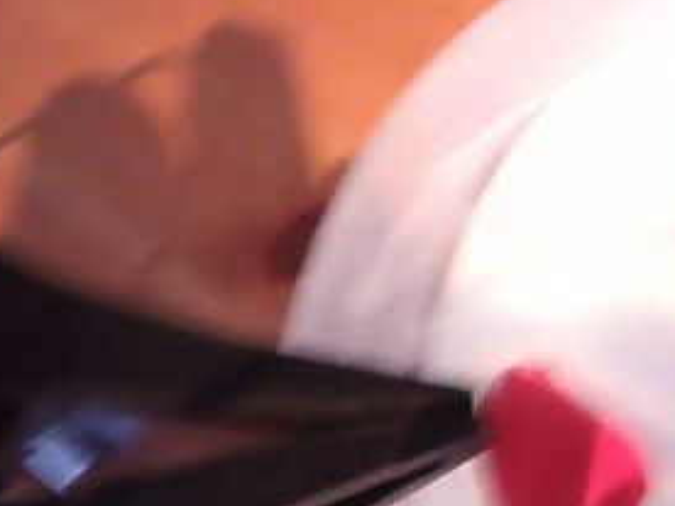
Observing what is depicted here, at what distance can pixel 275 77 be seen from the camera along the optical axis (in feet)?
0.97

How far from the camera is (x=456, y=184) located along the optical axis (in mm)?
243

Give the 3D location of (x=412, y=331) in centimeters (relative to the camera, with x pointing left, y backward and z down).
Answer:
(-1.7, -24.9, 1.8)

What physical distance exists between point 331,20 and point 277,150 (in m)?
0.04

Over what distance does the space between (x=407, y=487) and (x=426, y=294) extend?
0.291 feet

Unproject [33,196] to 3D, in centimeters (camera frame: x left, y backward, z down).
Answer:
(9.3, -36.2, -1.7)

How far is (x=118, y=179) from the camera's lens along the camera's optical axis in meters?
0.33

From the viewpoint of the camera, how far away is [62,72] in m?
0.36

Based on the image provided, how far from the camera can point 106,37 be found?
13.55 inches

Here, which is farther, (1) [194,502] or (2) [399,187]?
(2) [399,187]

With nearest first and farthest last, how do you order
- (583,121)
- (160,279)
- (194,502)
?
(194,502), (583,121), (160,279)

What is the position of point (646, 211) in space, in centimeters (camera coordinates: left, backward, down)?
(-5.9, -20.9, -0.8)

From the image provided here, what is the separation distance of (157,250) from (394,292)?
0.09 meters

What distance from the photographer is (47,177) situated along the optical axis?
0.36 meters

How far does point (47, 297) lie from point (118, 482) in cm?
2.9

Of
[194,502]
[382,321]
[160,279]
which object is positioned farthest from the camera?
[160,279]

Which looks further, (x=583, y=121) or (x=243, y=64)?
(x=243, y=64)

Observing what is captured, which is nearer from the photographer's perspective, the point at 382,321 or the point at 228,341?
the point at 228,341

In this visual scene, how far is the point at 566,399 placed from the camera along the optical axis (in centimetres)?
14.4

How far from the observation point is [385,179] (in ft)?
0.85

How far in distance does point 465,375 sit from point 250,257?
0.263 feet

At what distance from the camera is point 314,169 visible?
282 millimetres

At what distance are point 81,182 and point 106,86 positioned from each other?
2.9 centimetres
